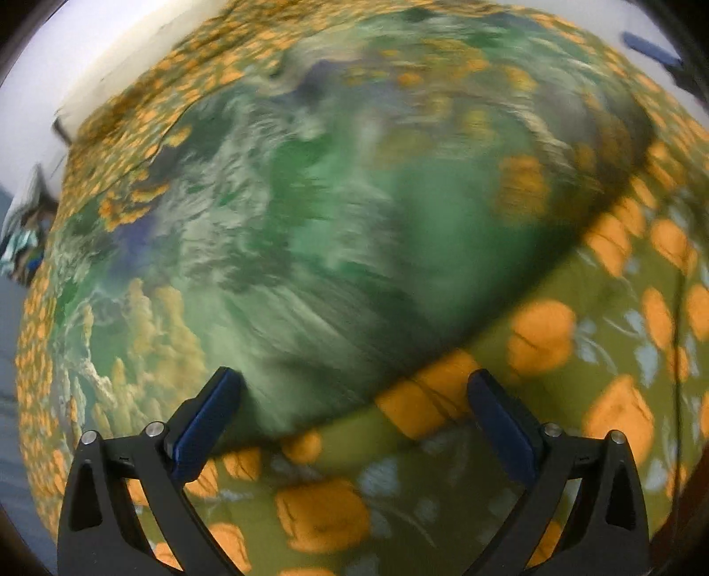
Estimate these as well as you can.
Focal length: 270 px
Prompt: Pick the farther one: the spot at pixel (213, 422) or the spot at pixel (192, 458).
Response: the spot at pixel (213, 422)

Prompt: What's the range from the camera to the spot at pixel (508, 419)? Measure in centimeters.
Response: 7.2 centimetres

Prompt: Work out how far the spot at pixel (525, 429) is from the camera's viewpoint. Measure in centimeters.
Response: 6.3 centimetres

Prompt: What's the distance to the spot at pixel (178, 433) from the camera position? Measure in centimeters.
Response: 6.2 centimetres

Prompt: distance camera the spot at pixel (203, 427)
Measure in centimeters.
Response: 7.4 centimetres

